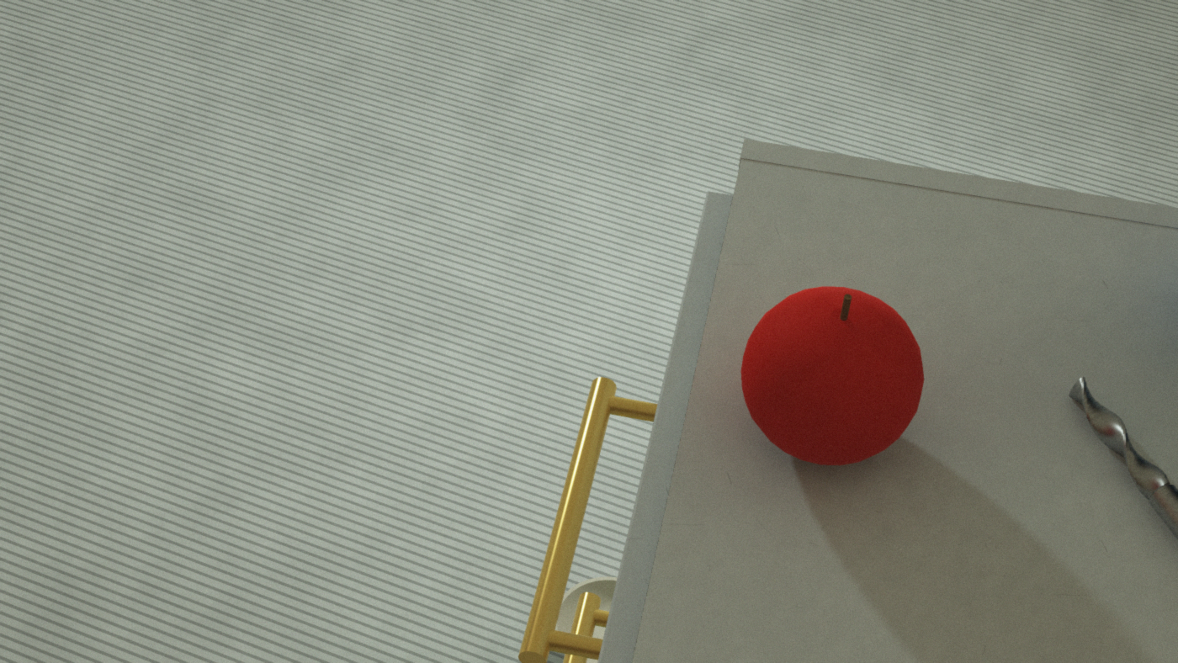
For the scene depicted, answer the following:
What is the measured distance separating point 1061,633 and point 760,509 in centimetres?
10.7

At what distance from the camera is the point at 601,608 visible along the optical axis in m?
1.348

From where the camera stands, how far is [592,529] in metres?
1.406

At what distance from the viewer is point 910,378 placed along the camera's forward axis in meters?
0.595

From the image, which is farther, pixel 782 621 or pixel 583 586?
pixel 583 586

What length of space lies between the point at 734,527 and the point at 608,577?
751 mm

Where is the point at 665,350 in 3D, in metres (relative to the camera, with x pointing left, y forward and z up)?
(-0.067, 1.541, -0.016)

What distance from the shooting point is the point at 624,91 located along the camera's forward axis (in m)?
1.780

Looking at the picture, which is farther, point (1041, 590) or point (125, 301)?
point (125, 301)

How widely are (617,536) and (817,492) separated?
0.795m

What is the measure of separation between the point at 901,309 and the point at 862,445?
99 mm

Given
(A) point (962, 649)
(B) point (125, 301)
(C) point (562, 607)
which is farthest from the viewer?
(B) point (125, 301)

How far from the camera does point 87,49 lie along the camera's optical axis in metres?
1.793

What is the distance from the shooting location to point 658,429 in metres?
0.652

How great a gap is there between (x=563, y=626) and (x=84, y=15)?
2.938 ft

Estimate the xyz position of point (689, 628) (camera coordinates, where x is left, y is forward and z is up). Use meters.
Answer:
(-0.033, 0.576, -0.096)

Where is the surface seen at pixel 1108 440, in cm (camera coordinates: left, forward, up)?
(-18.5, 63.2, -3.9)

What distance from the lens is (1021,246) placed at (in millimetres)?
705

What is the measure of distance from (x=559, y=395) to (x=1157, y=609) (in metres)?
0.939

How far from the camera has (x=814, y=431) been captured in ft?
1.940

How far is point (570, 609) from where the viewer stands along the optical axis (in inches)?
52.63

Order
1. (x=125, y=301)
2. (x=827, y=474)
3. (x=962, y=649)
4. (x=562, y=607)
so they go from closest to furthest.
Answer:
(x=962, y=649), (x=827, y=474), (x=562, y=607), (x=125, y=301)
